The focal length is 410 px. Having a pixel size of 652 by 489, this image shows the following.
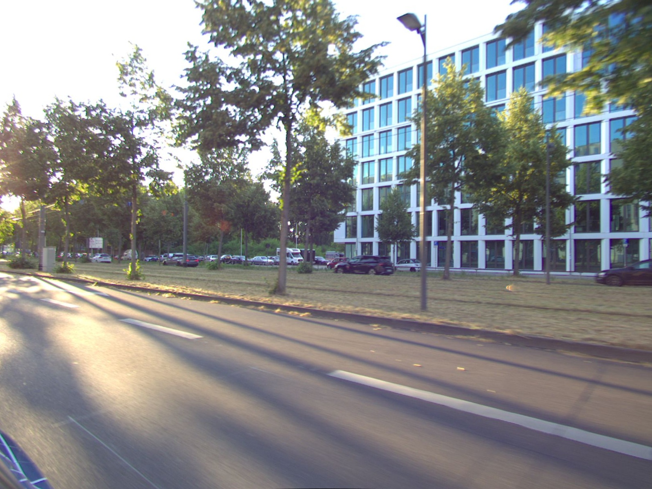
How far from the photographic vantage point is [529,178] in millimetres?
26594

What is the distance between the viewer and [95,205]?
4438cm

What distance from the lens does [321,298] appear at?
37.7ft

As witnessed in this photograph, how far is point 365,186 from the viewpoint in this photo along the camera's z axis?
52.6m

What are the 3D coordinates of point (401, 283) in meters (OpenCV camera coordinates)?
(3.72, 1.83, 19.97)

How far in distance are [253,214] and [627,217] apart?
36567 mm

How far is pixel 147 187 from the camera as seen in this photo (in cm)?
1833

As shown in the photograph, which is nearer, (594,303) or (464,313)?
(464,313)

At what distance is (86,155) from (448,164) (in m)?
16.4

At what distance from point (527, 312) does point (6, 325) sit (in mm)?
11237

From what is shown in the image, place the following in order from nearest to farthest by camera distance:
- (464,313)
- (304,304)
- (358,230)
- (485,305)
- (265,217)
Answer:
1. (464,313)
2. (304,304)
3. (485,305)
4. (265,217)
5. (358,230)

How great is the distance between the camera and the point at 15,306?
11358 mm

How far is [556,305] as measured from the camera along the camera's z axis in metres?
10.7

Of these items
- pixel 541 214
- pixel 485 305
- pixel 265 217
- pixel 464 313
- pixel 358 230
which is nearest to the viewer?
pixel 464 313

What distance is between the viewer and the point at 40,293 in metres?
15.1

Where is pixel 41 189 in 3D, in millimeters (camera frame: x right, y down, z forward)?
(-16538, -3127, 23685)

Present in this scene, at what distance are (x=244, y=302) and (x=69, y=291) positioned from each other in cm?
940

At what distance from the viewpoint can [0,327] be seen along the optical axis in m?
8.01

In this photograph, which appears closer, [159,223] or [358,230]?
[159,223]

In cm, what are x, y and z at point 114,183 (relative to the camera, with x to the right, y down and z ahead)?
(-937, -264, 1807)

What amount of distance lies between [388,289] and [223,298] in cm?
682

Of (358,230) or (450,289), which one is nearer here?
(450,289)

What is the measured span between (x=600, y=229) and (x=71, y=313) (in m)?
39.9
